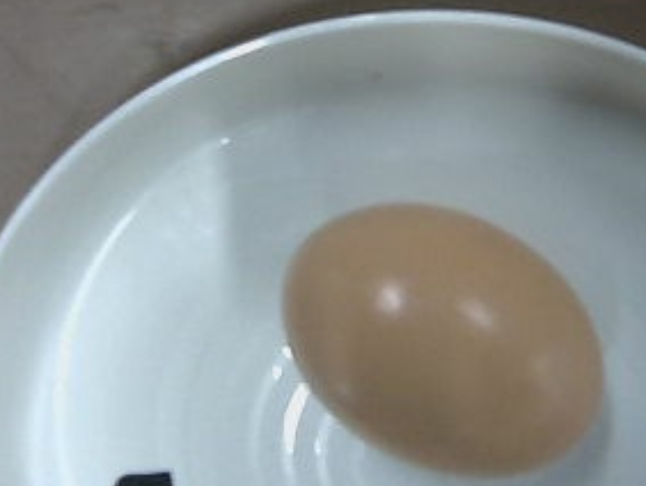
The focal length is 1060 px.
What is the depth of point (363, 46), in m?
0.176
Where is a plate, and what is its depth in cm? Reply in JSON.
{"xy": [111, 294], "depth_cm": 20.1}
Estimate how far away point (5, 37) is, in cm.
19.3
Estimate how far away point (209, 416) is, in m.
0.209
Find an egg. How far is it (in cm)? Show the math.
Pixel: (440, 338)
Edges: (306, 244), (581, 437)
Span in pixels = √((581 - 306)² + (437 - 244)²) = 336 px
Actual span ≈ 6.3 cm
Distance from the camera = focal length · actual span / span in pixels = 1060 · 6.3 / 336 = 19.9 cm
